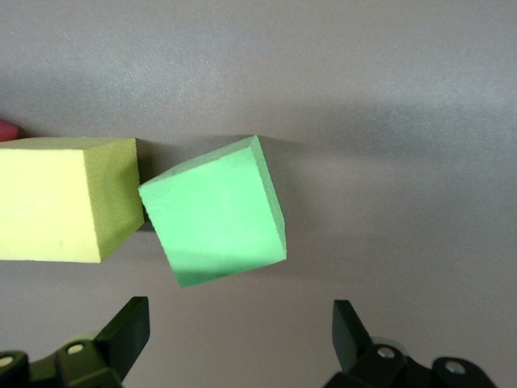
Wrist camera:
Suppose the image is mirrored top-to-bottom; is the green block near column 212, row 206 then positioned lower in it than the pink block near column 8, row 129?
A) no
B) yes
A) no
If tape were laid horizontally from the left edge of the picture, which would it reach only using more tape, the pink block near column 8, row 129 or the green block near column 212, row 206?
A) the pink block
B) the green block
B) the green block
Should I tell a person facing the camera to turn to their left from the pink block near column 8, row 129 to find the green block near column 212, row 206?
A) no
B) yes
B) yes
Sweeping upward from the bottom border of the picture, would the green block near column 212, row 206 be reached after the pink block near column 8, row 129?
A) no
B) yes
A) no
